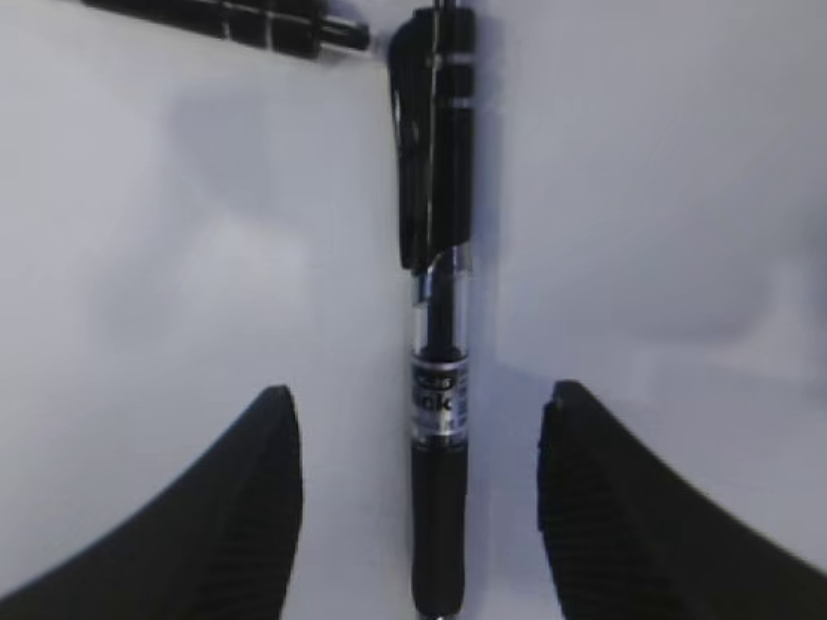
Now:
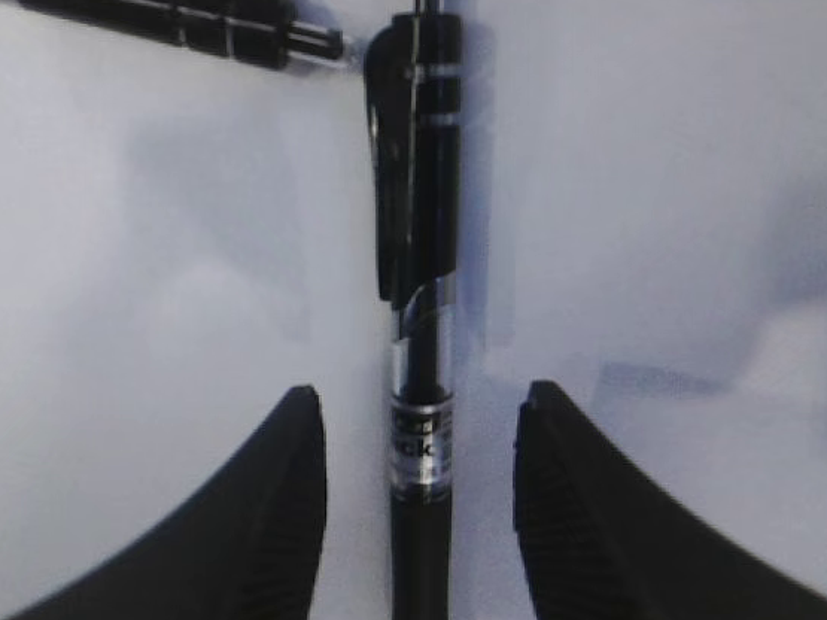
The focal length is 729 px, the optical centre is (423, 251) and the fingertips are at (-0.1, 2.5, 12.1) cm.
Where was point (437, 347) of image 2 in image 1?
[454, 310]
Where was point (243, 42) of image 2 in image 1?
[281, 34]
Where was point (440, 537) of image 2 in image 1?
[457, 485]
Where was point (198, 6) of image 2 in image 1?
[242, 2]
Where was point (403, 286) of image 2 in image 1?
[423, 253]
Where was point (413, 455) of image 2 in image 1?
[433, 409]
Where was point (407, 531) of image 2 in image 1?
[427, 479]
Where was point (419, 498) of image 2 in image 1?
[438, 448]
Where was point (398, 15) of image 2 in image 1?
[419, 10]
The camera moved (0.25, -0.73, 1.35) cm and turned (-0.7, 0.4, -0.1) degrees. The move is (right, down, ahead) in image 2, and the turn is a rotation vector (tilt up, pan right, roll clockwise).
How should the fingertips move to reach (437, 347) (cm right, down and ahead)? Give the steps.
In image 1: (454, 310)
Lens distortion: small
Corrected for the turn = (454, 310) rotated by (0.7, -0.4, 0.1) degrees = (449, 301)
Disparity in y = 301 − 347 = -46 px
Pixels from centre = 301 − 251 = 50 px
Depth = (focal length × move down − pixels from centre × move ahead) ÷ disparity = (729 × (-0.73) − 50 × 1.35) ÷ (-46) = (-532.17 − 67.5) ÷ (-46) = -599.67 ÷ (-46) = 13.0 cm
Right of the camera = (x − centre x) × depth ÷ focal length = (437 − 423) × 13.0 ÷ 729 = 0.2 cm
Down from the camera = (y − centre y) × depth ÷ focal length = (347 − 251) × 13.0 ÷ 729 = 1.7 cm
Offset = (right, down, depth) − fingertips = (0.2, 1.7, 13.0) − (-0.1, 2.5, 12.1) = (0.3, -0.8, 0.9) cm
Would closing now pinch that exact spot? maybe
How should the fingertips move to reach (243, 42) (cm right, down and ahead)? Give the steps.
In image 1: (281, 34)
Lens distortion: small
Corrected for the turn = (281, 34) rotated by (0.7, -0.4, 0.1) degrees = (276, 24)
Disparity in x = 276 − 243 = 33 px
Pixels from centre = 276 − 423 = -147 px
Depth = (focal length × move right − pixels from centre × move ahead) ÷ disparity = (729 × 0.25 − (-147) × 1.35) ÷ 33 = (182.25 − (-198.45)) ÷ 33 = 380.7 ÷ 33 = 11.5 cm
Right of the camera = (x − centre x) × depth ÷ focal length = (243 − 423) × 11.5 ÷ 729 = -2.8 cm
Down from the camera = (y − centre y) × depth ÷ focal length = (42 − 251) × 11.5 ÷ 729 = -3.3 cm
Offset = (right, down, depth) − fingertips = (-2.8, -3.3, 11.5) − (-0.1, 2.5, 12.1) = (-2.7, -5.8, -0.6) cm
Would closing now pinch that exact spot? no
